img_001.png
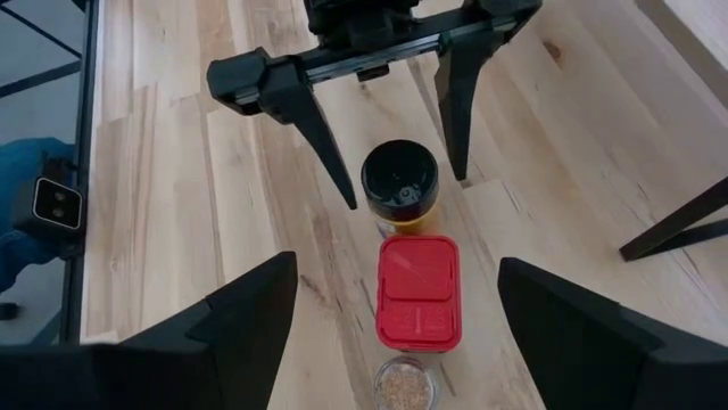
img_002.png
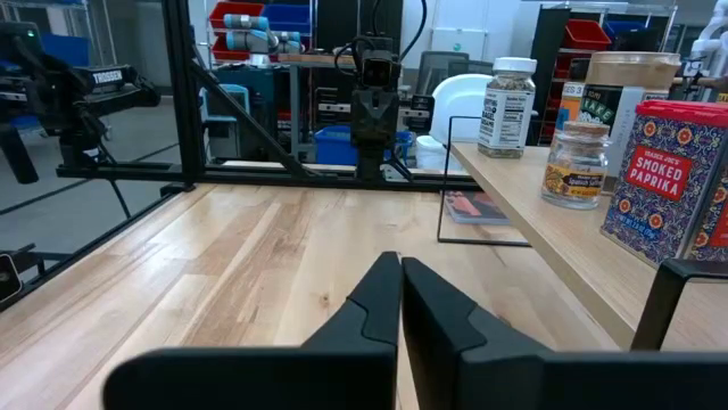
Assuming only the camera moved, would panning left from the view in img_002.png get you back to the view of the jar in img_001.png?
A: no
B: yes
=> A: no
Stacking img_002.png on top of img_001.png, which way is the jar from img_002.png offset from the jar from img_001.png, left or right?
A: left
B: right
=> B: right
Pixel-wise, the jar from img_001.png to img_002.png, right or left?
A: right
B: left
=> A: right
